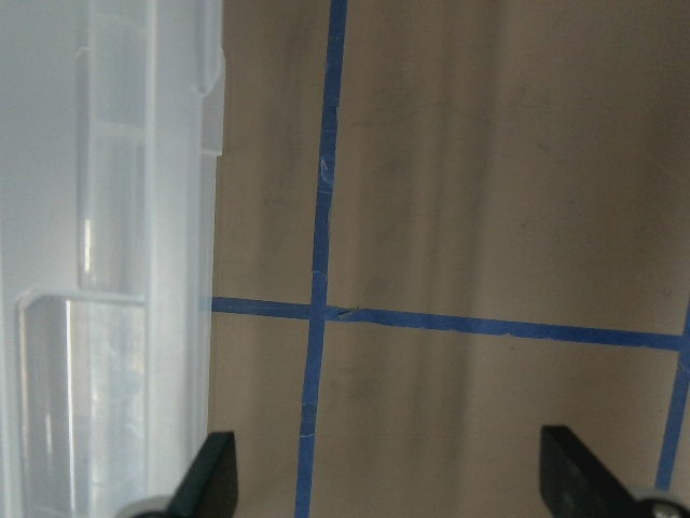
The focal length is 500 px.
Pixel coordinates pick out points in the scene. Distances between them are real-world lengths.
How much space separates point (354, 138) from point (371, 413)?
0.177 m

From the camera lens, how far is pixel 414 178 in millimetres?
308

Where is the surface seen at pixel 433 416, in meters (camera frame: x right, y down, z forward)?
(0.057, 0.103, 0.329)

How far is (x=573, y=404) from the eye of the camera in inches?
12.78

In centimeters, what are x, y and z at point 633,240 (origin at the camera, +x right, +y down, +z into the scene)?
(17.7, -1.2, 30.9)

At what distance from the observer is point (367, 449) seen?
333 mm

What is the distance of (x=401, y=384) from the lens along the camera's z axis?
326 mm

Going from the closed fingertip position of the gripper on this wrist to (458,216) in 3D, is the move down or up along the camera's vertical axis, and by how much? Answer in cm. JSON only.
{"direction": "up", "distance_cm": 8.4}

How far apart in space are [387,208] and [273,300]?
0.093 metres

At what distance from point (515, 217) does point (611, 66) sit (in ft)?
0.341

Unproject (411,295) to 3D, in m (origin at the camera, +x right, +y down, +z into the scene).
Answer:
(0.041, 0.023, 0.318)

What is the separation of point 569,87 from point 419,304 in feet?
0.519

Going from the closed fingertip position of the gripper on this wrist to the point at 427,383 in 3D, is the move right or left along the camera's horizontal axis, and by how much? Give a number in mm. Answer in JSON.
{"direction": "right", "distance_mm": 40}

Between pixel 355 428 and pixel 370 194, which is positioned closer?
pixel 370 194

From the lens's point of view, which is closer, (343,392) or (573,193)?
(573,193)

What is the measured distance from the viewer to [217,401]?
33.1 cm

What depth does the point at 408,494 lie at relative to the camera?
1.105ft

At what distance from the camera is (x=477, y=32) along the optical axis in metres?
0.296

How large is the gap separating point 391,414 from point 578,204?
17.8 cm

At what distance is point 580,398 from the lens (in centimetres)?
32.4

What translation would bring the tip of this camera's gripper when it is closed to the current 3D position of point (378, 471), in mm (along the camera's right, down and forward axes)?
(9, 84, 175)

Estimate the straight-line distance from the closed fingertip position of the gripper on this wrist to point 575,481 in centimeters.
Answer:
5.8

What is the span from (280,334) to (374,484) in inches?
4.73

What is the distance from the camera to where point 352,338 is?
32.3 cm
